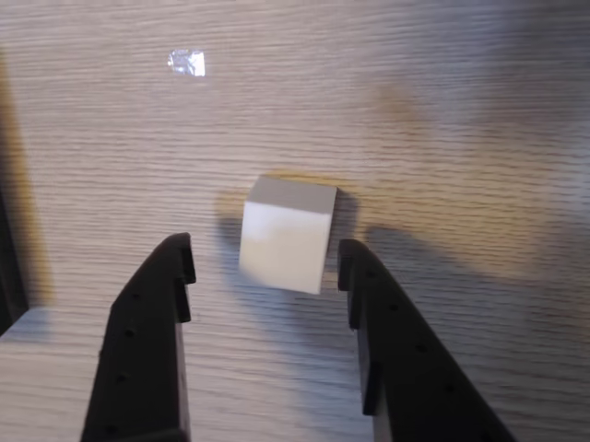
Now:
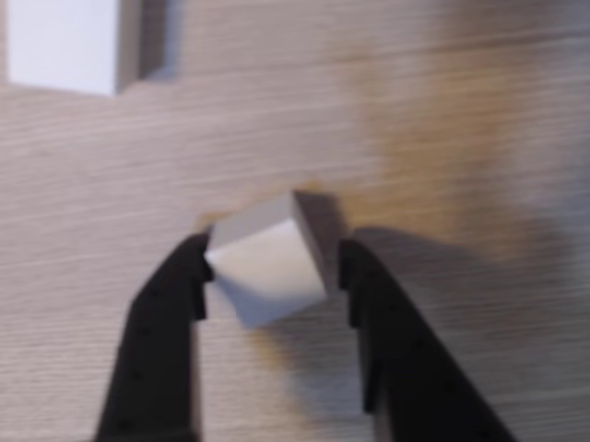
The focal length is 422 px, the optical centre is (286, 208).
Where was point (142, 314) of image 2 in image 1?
on the gripper
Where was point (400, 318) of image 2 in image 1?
on the gripper
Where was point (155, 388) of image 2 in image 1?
on the gripper
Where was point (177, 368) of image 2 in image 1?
on the gripper
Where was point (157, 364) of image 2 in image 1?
on the gripper
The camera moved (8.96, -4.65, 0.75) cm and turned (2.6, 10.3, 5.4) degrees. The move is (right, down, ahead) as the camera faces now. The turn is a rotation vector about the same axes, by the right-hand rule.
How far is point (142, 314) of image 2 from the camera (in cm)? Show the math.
In image 1: it moves with the camera, so can't triangulate
Estimated depth ≈ 8.5 cm
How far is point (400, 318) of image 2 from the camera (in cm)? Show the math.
In image 1: it moves with the camera, so can't triangulate
Estimated depth ≈ 8.4 cm
